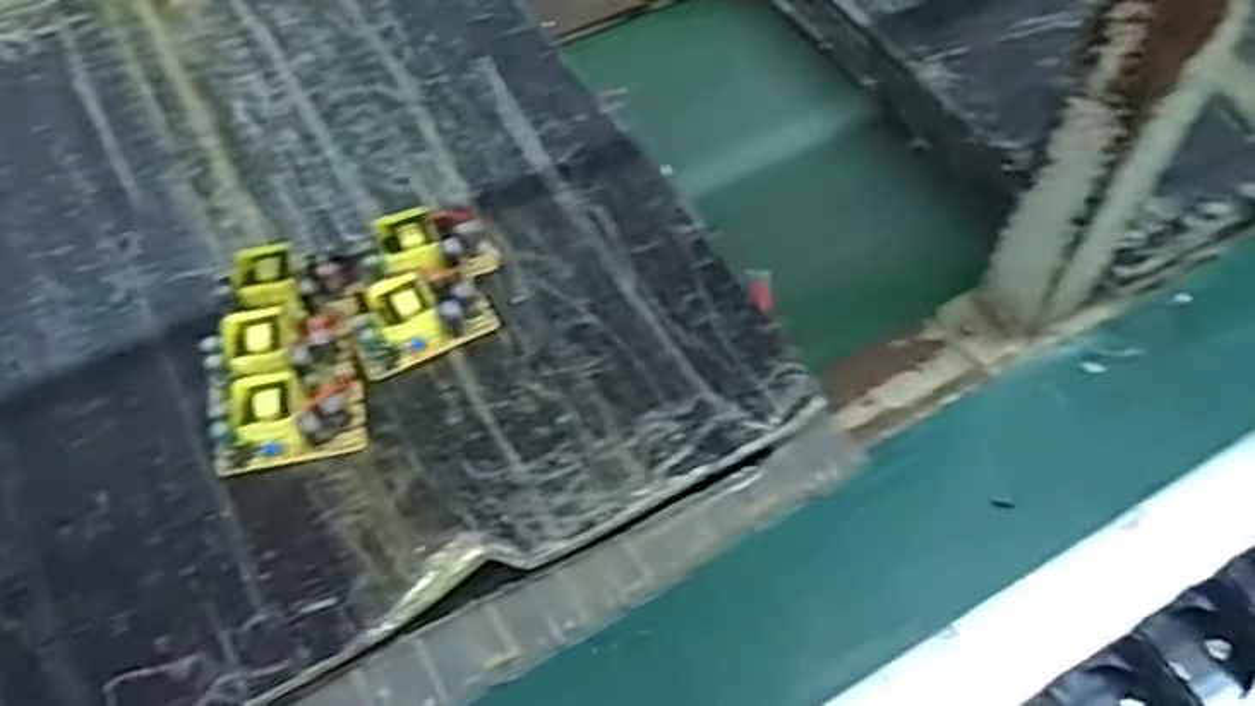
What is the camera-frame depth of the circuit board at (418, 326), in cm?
47.7
